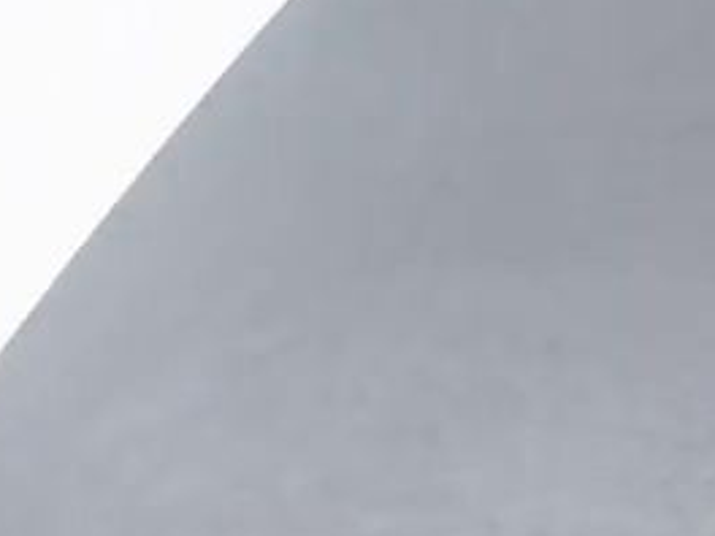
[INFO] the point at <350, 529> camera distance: 53.6 cm
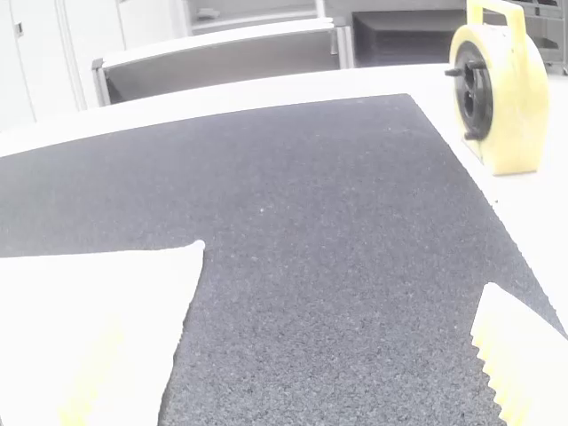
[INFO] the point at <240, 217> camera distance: 53.5 cm
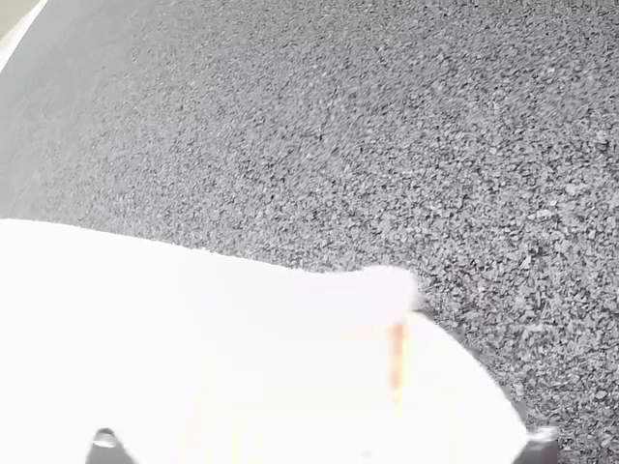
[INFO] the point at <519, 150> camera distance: 12.2 cm
